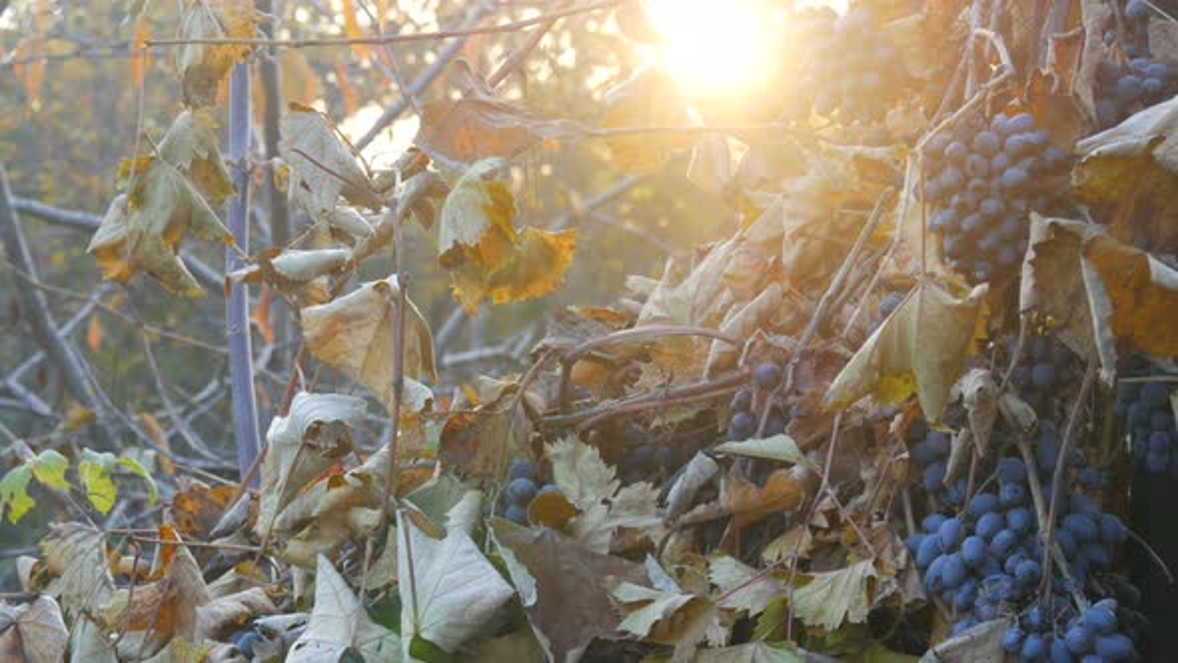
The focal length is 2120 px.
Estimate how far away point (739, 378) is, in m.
1.596
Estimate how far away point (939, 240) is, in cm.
143.8
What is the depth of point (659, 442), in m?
1.642
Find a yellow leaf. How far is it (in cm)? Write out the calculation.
Location: (913, 352)
Edge pixels: (829, 408), (985, 294)
Size in the image = sqrt((985 - 829)^2 + (408 - 294)^2) = 193 px
True size: about 12.4 cm
Depth = focal length * true size / size in the image = 2120 * 12.4 / 193 = 136.2 cm
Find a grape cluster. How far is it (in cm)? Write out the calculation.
Location: (989, 190)
Edge pixels: (963, 274), (1013, 116)
Size in the image = sqrt((1013 - 963)^2 + (274 - 116)^2) = 166 px
True size: about 10.9 cm
Depth = focal length * true size / size in the image = 2120 * 10.9 / 166 = 139.2 cm
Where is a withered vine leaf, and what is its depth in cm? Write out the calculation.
Location: (482, 124)
Edge pixels: (422, 120), (584, 128)
Size in the image = sqrt((584 - 422)^2 + (128 - 120)^2) = 162 px
True size: about 12.3 cm
Depth = focal length * true size / size in the image = 2120 * 12.3 / 162 = 161.0 cm
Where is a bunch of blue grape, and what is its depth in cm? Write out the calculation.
Location: (983, 550)
Edge pixels: (951, 632), (1025, 468)
Size in the image = sqrt((1025 - 951)^2 + (632 - 468)^2) = 180 px
True size: about 11.7 cm
Depth = focal length * true size / size in the image = 2120 * 11.7 / 180 = 137.8 cm
